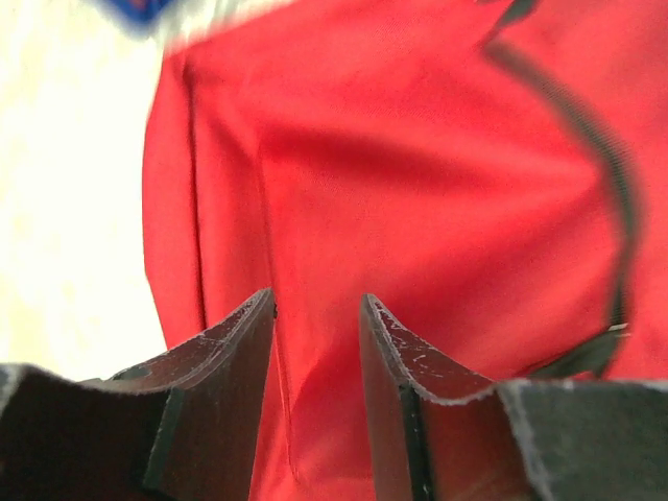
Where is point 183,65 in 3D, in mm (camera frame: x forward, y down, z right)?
(245, -113, -90)

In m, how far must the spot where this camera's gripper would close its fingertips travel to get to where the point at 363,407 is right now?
0.09

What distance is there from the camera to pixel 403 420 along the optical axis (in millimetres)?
61

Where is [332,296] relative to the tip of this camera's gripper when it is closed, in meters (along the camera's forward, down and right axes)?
(0.085, 0.007, 0.006)

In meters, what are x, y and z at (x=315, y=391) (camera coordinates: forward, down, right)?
(0.223, 0.076, -0.009)

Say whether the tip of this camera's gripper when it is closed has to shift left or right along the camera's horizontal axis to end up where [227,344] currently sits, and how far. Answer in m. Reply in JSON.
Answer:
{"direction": "left", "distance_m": 0.018}

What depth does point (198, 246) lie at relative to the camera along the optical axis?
0.750 feet

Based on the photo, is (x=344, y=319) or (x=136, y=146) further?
(x=136, y=146)

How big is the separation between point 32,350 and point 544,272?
14.28 inches

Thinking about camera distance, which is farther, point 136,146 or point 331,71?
point 136,146

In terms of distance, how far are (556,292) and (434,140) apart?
0.10m

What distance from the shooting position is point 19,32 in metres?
0.34

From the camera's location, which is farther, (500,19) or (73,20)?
(73,20)

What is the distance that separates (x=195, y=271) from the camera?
0.728 feet

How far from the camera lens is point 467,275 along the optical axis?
0.21 meters

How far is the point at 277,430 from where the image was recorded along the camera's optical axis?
222 mm

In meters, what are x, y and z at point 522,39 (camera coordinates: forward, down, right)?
(0.238, -0.126, 0.112)

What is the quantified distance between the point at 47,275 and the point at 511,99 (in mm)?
351

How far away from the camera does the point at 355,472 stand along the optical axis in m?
0.22

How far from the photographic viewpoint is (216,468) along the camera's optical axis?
79 mm

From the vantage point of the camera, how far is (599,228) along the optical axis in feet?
0.71

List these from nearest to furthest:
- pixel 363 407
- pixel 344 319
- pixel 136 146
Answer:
pixel 363 407, pixel 344 319, pixel 136 146

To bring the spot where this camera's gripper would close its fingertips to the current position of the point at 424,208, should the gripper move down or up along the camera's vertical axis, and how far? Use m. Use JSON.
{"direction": "up", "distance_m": 0.042}

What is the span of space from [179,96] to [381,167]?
13.0 centimetres

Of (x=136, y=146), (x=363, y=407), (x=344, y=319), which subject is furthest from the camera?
(x=136, y=146)

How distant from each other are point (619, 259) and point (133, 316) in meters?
0.32

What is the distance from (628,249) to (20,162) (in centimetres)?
43.8
